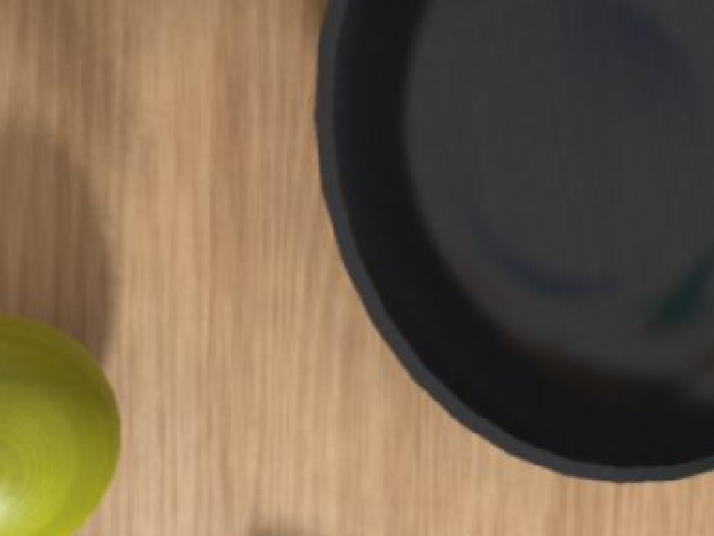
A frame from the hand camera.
closest between the surface at (108, 168) and the bowl at (632, 126): the surface at (108, 168)
the surface at (399, 369) range from camera: 7.8 inches
the surface at (292, 292) depth value: 7.5 inches
measured depth of the surface at (386, 140): 7.1 inches
range to the surface at (451, 501): 8.0 inches
